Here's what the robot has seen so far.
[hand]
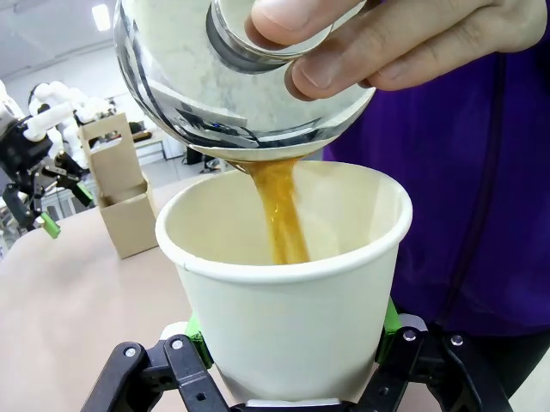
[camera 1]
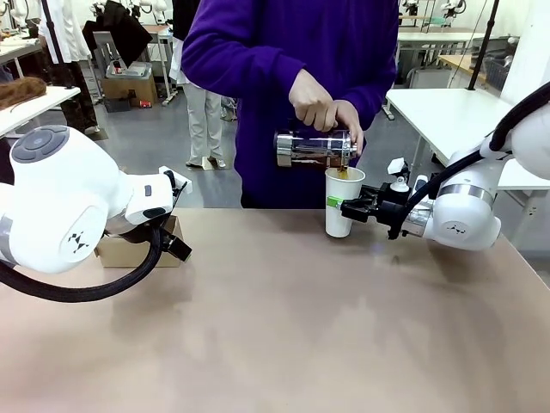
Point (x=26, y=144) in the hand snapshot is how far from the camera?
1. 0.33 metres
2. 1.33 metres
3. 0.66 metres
1
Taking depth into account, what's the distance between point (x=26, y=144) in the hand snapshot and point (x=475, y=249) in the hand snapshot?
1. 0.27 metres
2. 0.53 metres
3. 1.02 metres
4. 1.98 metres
2
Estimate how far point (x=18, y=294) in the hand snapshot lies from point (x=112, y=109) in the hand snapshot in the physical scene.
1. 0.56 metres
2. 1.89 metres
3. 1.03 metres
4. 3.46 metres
2
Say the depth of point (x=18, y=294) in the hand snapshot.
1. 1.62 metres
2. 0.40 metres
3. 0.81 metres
2
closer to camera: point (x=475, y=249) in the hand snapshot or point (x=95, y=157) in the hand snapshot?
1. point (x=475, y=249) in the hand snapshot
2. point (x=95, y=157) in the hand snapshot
1
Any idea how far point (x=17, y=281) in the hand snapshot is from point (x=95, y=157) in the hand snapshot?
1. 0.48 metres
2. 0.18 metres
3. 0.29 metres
3
